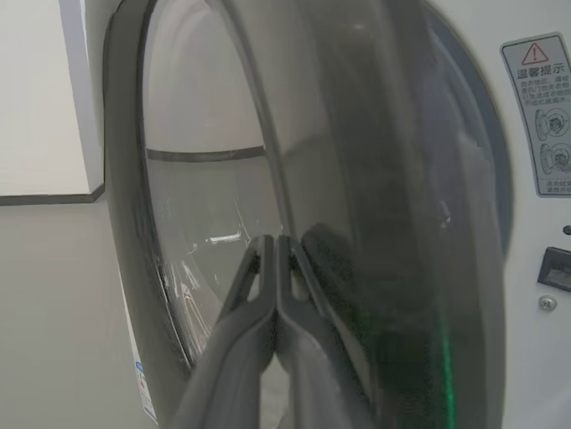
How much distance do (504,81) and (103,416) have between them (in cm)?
72.0

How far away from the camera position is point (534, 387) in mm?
247

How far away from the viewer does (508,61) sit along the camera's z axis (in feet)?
0.663

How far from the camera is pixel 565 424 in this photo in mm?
235

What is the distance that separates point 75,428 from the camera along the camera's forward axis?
0.633 m

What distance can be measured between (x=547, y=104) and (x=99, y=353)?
0.817 meters

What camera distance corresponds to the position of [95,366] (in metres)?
0.753

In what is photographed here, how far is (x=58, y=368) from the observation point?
2.418ft

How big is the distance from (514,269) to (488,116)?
86 mm

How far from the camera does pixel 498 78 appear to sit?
0.208 metres

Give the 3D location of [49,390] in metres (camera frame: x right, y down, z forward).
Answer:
(-0.401, 0.301, 0.693)

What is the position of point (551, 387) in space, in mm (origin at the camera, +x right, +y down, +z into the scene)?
(148, 96, 240)

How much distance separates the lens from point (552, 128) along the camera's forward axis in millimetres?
201

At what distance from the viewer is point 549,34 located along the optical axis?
18.7 cm

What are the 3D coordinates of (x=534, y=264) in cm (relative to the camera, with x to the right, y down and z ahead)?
(13.3, 2.7, 22.8)
